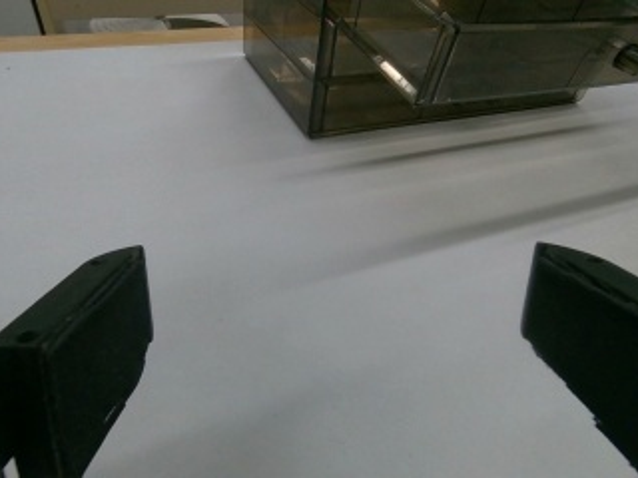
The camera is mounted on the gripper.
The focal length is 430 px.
Now find how far the drawer box at x=423, y=60 is from the point at x=497, y=132.
164mm.
Estimate the distance from the camera to the point at x=461, y=301.
186mm.
Next, the distance between the point at x=519, y=331 and the point at x=461, y=301.
24mm.
which is nearer, the point at x=497, y=132 or the drawer box at x=423, y=60
The drawer box at x=423, y=60.
